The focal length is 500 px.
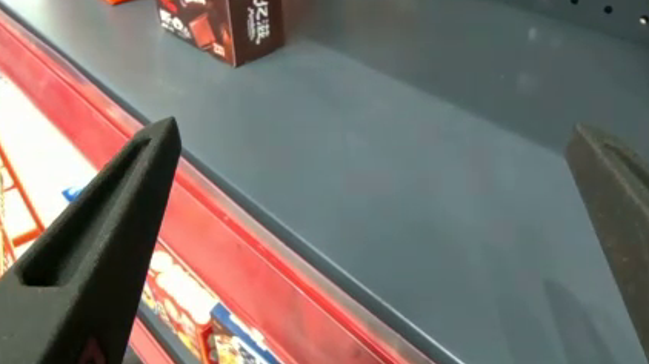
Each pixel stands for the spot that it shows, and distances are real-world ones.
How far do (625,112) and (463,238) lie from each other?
15.1 centimetres

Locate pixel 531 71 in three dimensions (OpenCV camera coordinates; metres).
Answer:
(0.139, -0.074, 0.327)

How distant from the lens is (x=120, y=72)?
33.5 centimetres

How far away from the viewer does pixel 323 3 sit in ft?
1.35

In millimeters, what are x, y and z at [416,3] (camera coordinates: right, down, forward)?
(77, -149, 408)

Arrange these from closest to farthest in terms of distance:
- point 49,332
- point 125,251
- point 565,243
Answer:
point 49,332 → point 125,251 → point 565,243

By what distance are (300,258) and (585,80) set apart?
8.85 inches

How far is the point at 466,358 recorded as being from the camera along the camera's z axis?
18.8 centimetres

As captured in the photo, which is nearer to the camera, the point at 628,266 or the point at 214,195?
the point at 628,266

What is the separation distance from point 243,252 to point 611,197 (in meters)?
0.18

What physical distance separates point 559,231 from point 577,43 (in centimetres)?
19.2

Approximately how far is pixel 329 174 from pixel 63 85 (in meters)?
0.21

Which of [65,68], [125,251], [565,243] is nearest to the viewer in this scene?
[125,251]

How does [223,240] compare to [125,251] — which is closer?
[125,251]

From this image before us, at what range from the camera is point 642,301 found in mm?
93

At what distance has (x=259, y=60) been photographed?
1.125ft

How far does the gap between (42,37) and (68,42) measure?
28 mm

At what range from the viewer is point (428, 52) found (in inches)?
13.65

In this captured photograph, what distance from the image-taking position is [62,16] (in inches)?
15.79

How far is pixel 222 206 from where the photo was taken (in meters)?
0.26

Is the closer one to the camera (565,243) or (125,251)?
(125,251)

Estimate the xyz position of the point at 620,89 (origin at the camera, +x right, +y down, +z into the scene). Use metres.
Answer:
(0.190, -0.059, 0.310)

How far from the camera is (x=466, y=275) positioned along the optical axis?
0.21 meters
